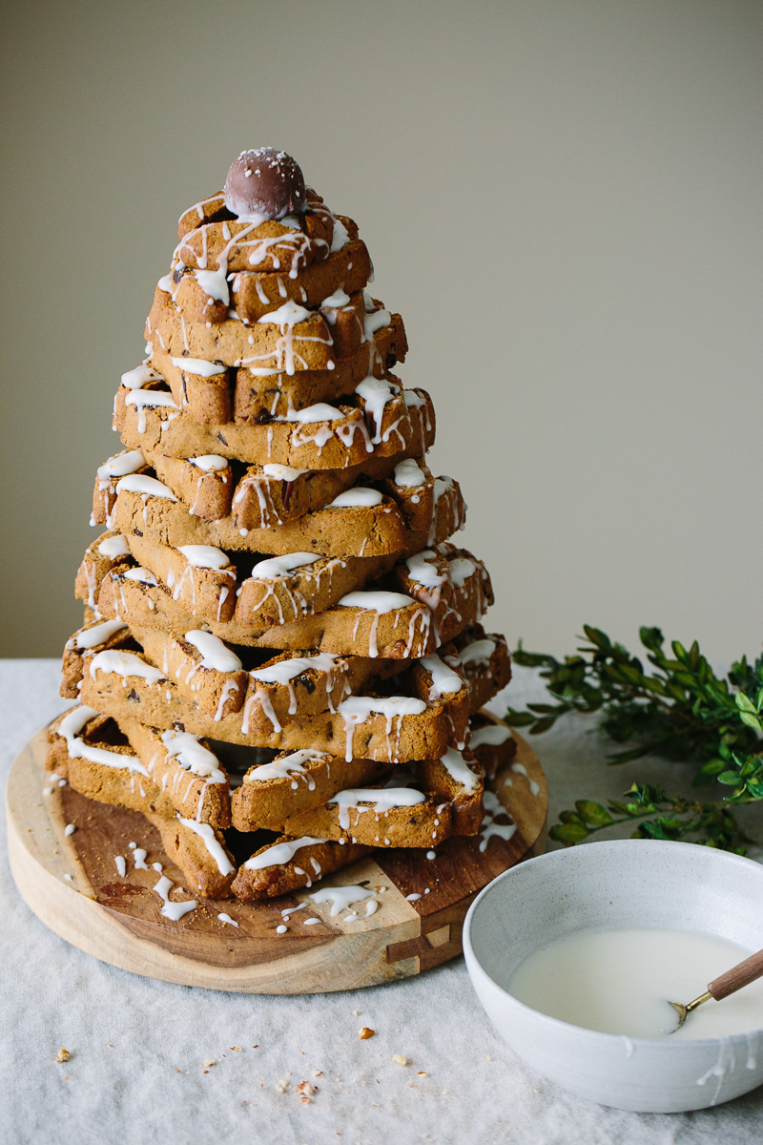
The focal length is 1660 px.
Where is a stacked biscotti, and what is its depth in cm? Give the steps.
Location: (277, 567)
Endpoints: (259, 149), (294, 887)
Size in the image = √((294 - 259)² + (887 - 149)²) = 739 px
True size ≈ 33.5 cm
Depth = focal length · true size / size in the image = 1660 · 33.5 / 739 = 75.3 cm
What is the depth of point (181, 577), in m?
0.746
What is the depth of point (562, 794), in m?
0.899
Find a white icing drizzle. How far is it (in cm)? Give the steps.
Location: (374, 798)
Endpoints: (330, 803), (423, 795)
Size in the image = √((423 - 330)² + (803 - 795)²) = 93 px
True size ≈ 4.3 cm
Depth = focal length · true size / size in the image = 1660 · 4.3 / 93 = 76.8 cm
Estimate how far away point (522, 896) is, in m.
0.717
